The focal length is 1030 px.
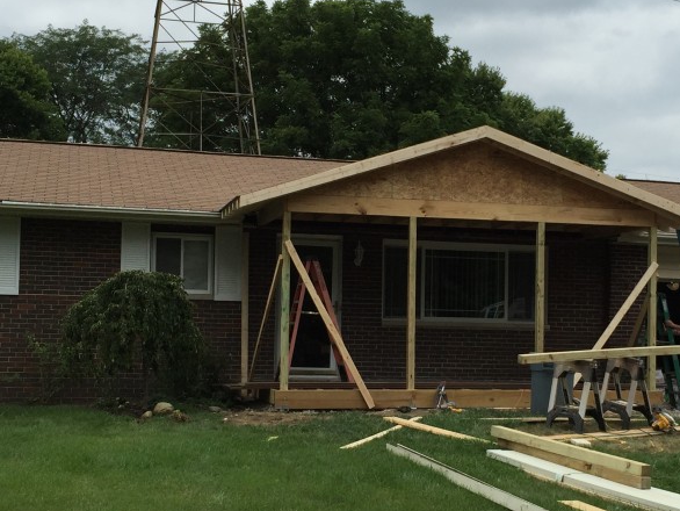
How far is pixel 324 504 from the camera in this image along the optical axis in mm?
7325

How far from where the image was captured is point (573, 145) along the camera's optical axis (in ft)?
140

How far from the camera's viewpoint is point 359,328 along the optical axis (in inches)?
617

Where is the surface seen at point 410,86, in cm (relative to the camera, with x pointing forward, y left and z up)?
(3814, -260, 622)

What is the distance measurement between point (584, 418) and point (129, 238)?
23.0 feet

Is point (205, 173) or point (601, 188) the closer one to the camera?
point (601, 188)

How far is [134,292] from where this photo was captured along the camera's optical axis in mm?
12399

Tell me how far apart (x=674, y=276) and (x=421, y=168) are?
19.7ft

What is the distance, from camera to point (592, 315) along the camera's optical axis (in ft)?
54.1

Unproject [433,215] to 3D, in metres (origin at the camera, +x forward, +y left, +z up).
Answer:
(13.49, -1.23, 0.52)

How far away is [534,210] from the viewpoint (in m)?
13.8

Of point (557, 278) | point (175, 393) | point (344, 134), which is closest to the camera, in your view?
point (175, 393)

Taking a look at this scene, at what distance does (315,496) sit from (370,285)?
8.32 meters

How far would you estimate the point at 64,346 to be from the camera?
1255 cm

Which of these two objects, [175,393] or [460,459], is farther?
[175,393]

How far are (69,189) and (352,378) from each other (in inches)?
195

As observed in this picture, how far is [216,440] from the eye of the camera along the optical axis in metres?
10.3

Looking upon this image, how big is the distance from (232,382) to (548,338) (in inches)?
203

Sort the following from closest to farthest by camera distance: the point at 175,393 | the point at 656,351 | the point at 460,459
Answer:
the point at 460,459 → the point at 656,351 → the point at 175,393

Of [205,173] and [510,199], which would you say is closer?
[510,199]

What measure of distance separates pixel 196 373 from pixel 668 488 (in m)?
7.19

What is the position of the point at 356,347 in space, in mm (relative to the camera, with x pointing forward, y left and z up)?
(15628, -258, -1402)

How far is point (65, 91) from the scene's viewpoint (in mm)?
52752
